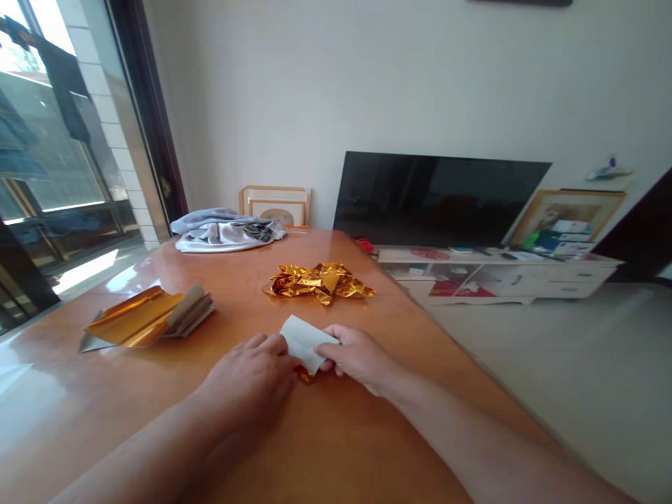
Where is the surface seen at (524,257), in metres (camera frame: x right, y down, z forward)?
(1.345, 0.060, 1.888)

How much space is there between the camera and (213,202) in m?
1.513

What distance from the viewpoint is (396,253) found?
5.493 ft

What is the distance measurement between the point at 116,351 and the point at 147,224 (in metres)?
1.338

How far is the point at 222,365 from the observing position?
9.59 inches

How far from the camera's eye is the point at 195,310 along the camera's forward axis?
1.208 ft

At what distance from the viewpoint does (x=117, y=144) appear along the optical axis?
992 millimetres

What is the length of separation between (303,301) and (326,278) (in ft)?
0.298

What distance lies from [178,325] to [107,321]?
124mm

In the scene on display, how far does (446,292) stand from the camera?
1857mm

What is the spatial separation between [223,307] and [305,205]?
1281 millimetres

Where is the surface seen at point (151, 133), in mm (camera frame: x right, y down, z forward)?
(-885, -759, 971)

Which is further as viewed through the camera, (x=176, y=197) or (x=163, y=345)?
(x=176, y=197)

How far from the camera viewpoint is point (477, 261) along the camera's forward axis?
1.666m

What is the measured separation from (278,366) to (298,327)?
12.1cm

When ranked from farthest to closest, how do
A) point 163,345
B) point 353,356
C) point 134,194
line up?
point 134,194 → point 163,345 → point 353,356

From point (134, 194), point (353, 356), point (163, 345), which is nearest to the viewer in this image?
point (353, 356)

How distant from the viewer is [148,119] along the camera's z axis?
37.14 inches

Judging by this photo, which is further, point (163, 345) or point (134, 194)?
point (134, 194)

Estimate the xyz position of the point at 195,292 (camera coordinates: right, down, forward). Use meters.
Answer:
(-0.260, 0.099, 0.373)

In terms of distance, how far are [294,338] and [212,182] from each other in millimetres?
1594

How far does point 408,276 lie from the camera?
5.581ft
